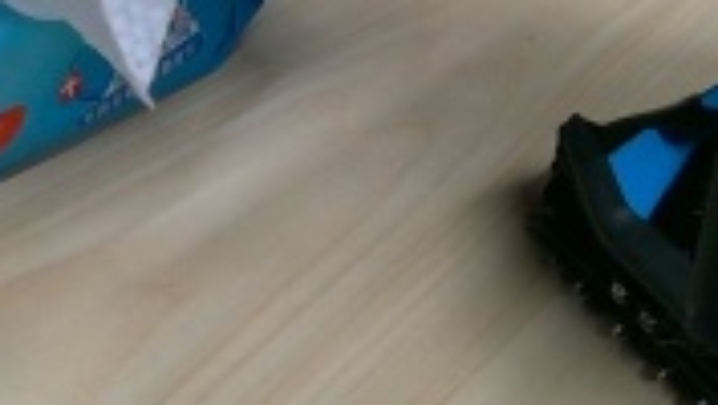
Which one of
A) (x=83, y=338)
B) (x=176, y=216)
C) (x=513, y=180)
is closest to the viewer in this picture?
(x=83, y=338)

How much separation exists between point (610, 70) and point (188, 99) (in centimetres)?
11.9

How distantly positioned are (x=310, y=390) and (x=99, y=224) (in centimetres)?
5.5

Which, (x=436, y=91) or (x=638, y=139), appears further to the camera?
(x=436, y=91)

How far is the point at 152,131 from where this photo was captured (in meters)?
0.203

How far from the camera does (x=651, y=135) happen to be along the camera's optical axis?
0.198 metres

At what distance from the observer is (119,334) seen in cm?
16.8

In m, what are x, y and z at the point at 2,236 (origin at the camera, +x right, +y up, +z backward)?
(-0.073, -0.008, -0.174)

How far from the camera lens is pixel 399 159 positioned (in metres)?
0.215

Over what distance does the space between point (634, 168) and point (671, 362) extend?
3.8 cm

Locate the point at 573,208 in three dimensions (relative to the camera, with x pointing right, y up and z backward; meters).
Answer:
(0.043, -0.001, -0.192)

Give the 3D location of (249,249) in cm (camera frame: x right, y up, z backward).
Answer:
(-2.4, -1.0, -18.9)

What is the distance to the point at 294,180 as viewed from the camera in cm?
20.4

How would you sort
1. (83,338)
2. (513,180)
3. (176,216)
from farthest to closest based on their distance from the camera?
(513,180), (176,216), (83,338)

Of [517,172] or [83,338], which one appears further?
[517,172]

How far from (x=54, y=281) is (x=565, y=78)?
0.488 ft

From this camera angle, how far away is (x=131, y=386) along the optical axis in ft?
0.534

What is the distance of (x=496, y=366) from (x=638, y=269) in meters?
0.034

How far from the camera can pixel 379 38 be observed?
0.243 meters

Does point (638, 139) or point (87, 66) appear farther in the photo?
point (638, 139)

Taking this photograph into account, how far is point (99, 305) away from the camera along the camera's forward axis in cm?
17.1

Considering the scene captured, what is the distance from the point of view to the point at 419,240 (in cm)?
20.1

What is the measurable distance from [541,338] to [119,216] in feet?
0.298
